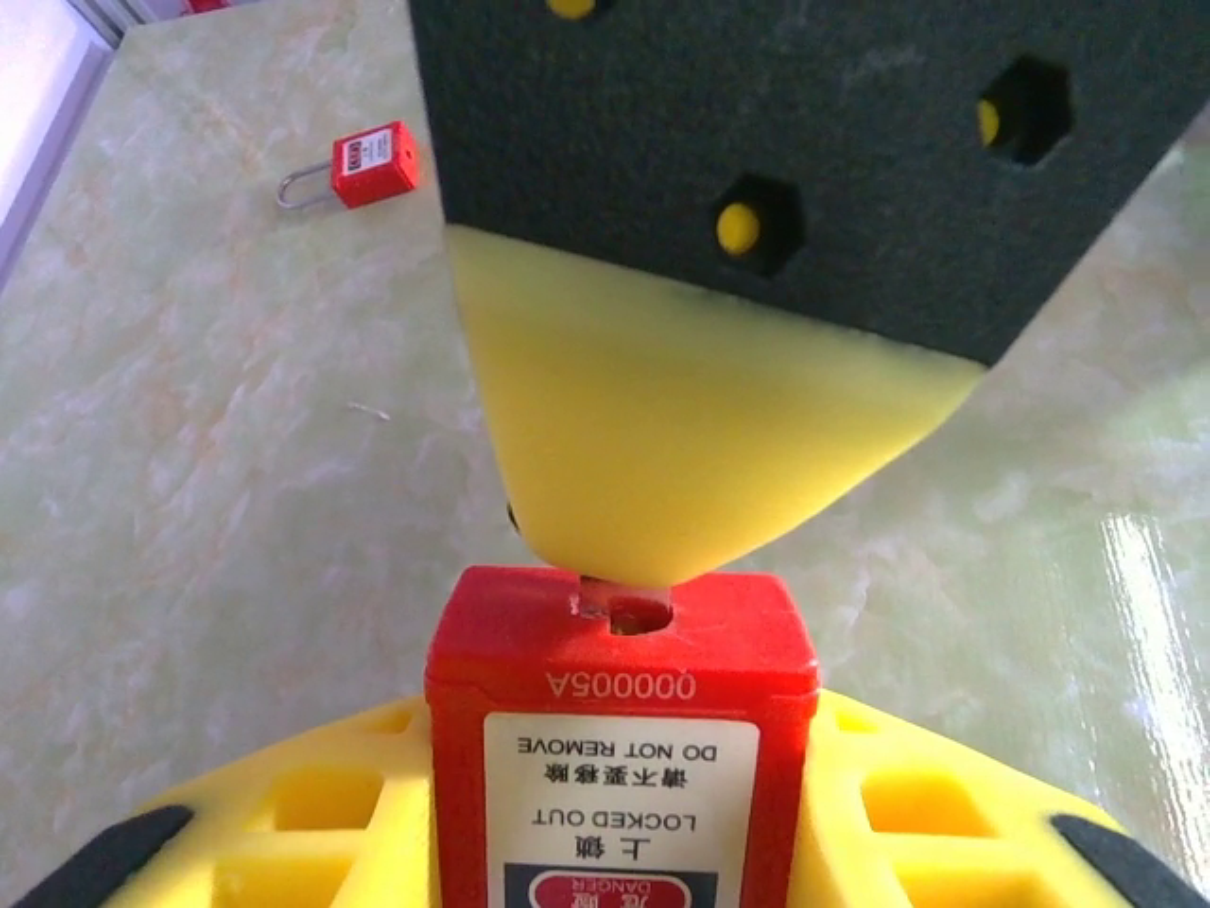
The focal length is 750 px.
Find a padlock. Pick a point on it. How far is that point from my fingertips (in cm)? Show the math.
Where the fingertips would meet: pixel (613, 686), depth ≈ 9.5 cm
Padlock: pixel (371, 169), depth ≈ 42.7 cm
Forward = object depth - fingertip depth = 42.7 - 9.5 = 33.2 cm
Right of the fingertips ≈ -13.6 cm
Down from the fingertips ≈ -19.4 cm
Total distance = √(forward² + right² + down²) = √(33.2² + (-13.6)² + (-19.4)²) = 40.8 cm
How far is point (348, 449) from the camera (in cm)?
37.4
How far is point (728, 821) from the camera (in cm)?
7.3
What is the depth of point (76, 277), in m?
0.483
